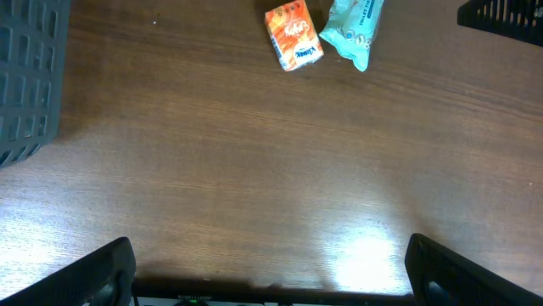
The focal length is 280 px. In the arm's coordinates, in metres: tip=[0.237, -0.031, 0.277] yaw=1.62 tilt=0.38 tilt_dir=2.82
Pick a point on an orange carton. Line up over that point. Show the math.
Orange carton: at (289, 24)
Where the gripper would land: (240, 156)
Offset right in the picture ≈ 0.059 m
Offset up in the picture ≈ 0.168 m
Picture right, in the arm's axes = (cos(yaw), sin(yaw)) = (cos(1.62), sin(1.62)) = (-0.049, 0.999)
Picture up, in the arm's axes = (-sin(yaw), cos(yaw)) = (-0.999, -0.049)
Move = offset right × picture right + offset up × picture up = 0.059 × (-0.049, 0.999) + 0.168 × (-0.999, -0.049) = (-0.171, 0.051) m
Target = tip + move = (0.237, -0.031) + (-0.171, 0.051) = (0.066, 0.020) m
Length of the move = √((-0.171)² + 0.051²) = 0.178 m
Lined up before moving (within 0.02 m)? 0.178 ≥ 0.02, so no
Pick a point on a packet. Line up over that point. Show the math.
Packet: at (349, 32)
Where the gripper would land: (240, 156)
Offset right in the picture ≈ 0.132 m
Offset up in the picture ≈ 0.158 m
Picture right, in the arm's axes = (cos(yaw), sin(yaw)) = (cos(1.62), sin(1.62)) = (-0.049, 0.999)
Picture up, in the arm's axes = (-sin(yaw), cos(yaw)) = (-0.999, -0.049)
Move = offset right × picture right + offset up × picture up = 0.132 × (-0.049, 0.999) + 0.158 × (-0.999, -0.049) = (-0.164, 0.124) m
Target = tip + move = (0.237, -0.031) + (-0.164, 0.124) = (0.073, 0.093) m
Length of the move = √((-0.164)² + 0.124²) = 0.206 m
Lined up before moving (within 0.02 m)? 0.206 ≥ 0.02, so no
